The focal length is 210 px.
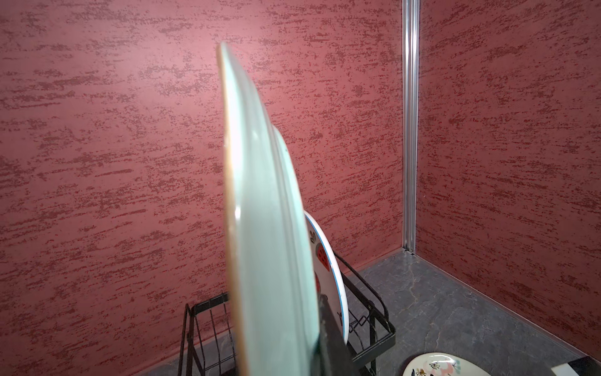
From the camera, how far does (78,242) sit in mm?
444

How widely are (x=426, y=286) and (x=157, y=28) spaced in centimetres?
91.5

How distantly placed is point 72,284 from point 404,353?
2.201 feet

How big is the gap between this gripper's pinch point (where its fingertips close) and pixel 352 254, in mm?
721

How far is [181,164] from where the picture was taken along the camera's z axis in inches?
19.11

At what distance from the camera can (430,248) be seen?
78.8 cm

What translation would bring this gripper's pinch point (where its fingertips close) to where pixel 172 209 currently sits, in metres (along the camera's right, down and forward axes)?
(-0.297, 0.000, 0.405)

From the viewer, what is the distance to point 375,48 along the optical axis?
0.63 meters

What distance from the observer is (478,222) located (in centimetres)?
61.7

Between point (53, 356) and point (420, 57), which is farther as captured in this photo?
point (420, 57)

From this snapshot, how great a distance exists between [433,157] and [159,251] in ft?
2.75

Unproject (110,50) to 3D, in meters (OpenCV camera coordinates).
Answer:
(-0.352, -0.239, 0.396)

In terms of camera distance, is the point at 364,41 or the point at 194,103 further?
the point at 364,41

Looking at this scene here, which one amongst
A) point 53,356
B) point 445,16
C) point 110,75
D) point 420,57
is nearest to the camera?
point 110,75

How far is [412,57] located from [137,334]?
106.8 centimetres

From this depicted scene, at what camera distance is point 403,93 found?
27.79 inches

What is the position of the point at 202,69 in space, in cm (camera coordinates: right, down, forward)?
(-20.9, -23.9, 46.0)

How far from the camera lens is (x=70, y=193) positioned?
0.42 meters

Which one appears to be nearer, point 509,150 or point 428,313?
point 509,150

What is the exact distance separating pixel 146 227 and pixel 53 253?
6.57 inches

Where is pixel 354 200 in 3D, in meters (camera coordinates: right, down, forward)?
(0.190, 0.042, 0.715)

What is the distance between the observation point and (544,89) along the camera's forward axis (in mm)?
441

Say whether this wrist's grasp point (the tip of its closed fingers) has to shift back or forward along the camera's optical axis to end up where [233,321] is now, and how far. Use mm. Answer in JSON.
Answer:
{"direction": "back", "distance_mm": 46}

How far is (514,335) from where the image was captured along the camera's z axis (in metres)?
0.49

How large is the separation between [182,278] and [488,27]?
0.94 m

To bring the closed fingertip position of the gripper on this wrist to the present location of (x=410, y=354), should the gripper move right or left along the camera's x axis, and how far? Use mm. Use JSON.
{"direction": "right", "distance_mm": 34}

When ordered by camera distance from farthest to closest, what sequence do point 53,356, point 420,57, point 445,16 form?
point 420,57 > point 445,16 > point 53,356
